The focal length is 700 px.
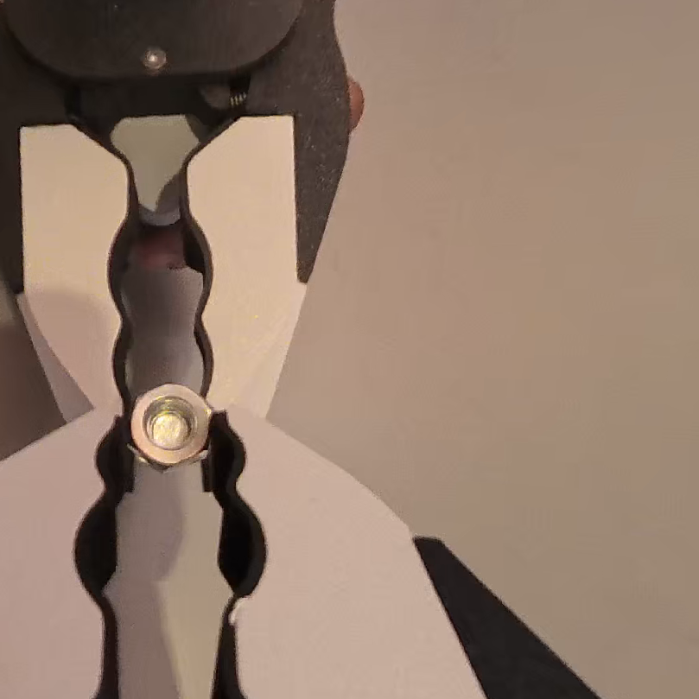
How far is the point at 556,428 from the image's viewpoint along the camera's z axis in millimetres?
357

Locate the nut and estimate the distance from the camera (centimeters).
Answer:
[152, 453], 13.2 centimeters

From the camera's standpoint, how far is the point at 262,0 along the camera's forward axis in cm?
18.1

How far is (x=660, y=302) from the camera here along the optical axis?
0.400m

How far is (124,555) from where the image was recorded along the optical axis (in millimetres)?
263

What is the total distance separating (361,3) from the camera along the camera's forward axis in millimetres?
392
